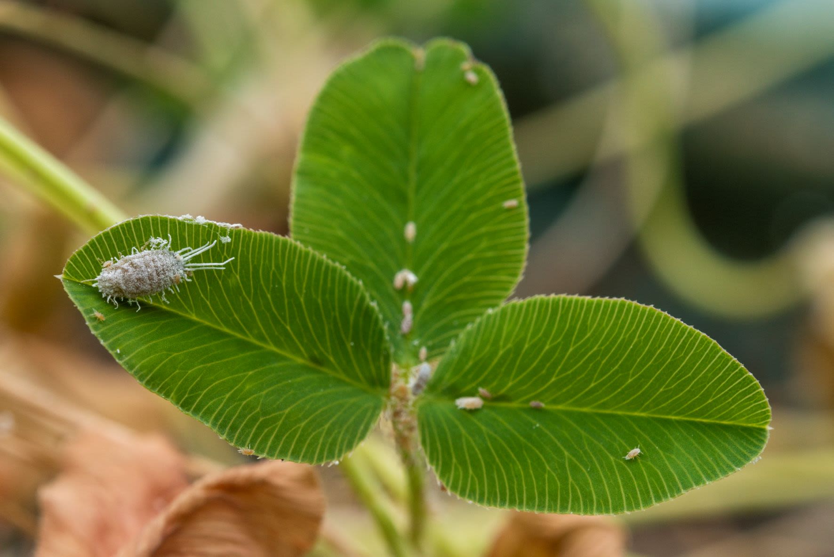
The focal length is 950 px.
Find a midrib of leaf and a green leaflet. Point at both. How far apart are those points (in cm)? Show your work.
Midrib of leaf: pixel (608, 412), depth ≈ 4.2 cm
Green leaflet: pixel (588, 408), depth ≈ 4.2 cm
Gap in the image plane ≈ 0.1 cm
Depth gap = 4.2 - 4.2 = 0.0 cm
Distance = sqrt(gap in the image plane^2 + depth gap^2) = sqrt(0.1^2 + 0.0^2) = 0.1 cm
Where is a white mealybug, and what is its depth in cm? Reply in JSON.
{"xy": [151, 271], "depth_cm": 3.8}
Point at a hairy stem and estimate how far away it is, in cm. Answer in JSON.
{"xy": [409, 452], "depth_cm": 4.7}
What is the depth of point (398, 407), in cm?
4.6
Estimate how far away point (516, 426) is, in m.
0.04
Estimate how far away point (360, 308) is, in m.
0.04
